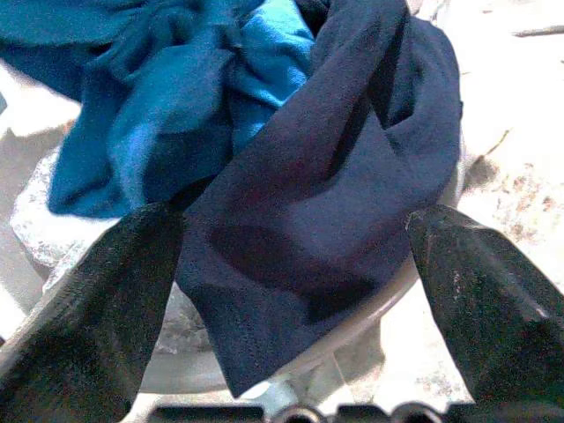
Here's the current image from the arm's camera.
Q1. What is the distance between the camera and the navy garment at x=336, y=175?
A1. about 5.7 in

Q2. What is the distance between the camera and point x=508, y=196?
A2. about 31.8 in

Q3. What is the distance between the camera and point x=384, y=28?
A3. about 6.0 in

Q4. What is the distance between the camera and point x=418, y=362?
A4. about 25.1 in

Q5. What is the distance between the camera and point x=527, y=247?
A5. about 29.3 in

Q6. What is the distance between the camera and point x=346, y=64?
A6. about 5.5 in

